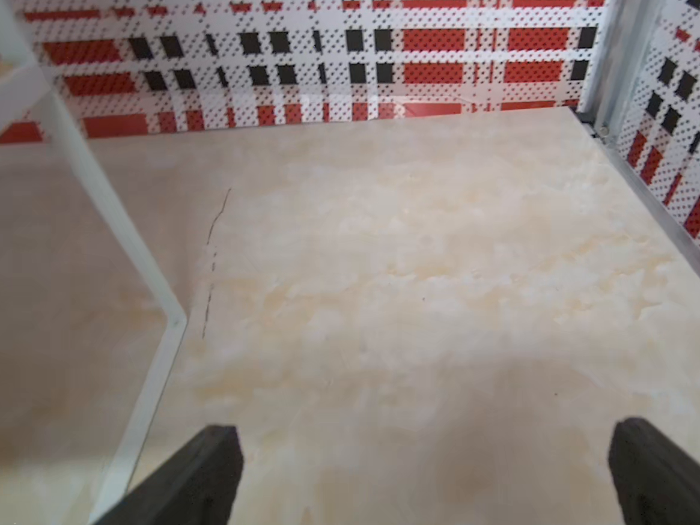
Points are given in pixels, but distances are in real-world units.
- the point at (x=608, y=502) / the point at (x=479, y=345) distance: 0.097 m
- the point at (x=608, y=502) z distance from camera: 0.187 m
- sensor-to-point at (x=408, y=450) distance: 0.220 m
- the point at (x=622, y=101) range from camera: 0.399 m
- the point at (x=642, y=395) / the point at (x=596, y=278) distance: 0.083 m
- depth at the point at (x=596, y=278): 0.270 m
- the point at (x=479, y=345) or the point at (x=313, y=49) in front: the point at (x=479, y=345)
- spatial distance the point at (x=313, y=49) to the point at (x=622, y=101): 0.352 m
